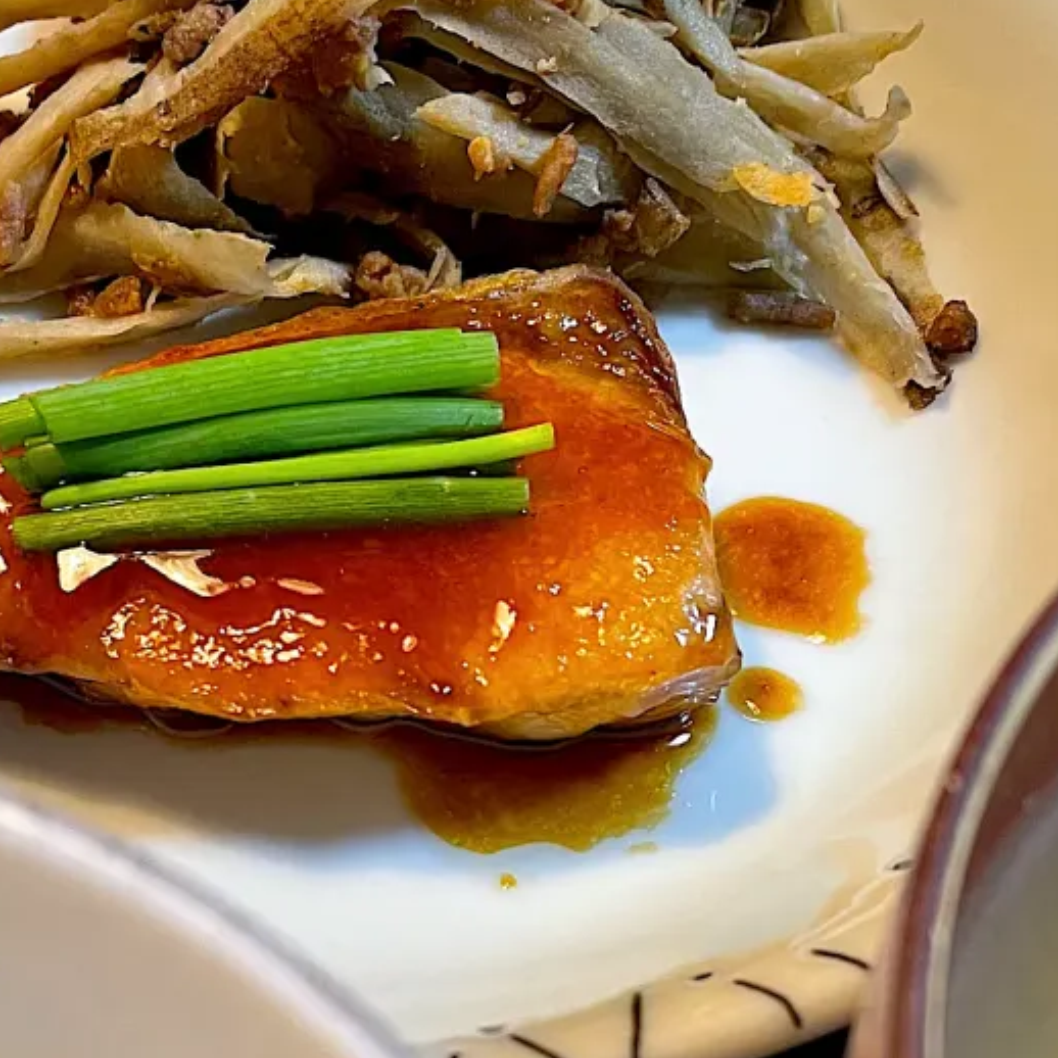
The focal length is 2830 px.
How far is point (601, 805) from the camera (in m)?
0.251
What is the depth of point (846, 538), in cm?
27.0
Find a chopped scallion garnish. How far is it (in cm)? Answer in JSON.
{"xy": [274, 509], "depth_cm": 24.8}
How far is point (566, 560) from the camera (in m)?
0.248
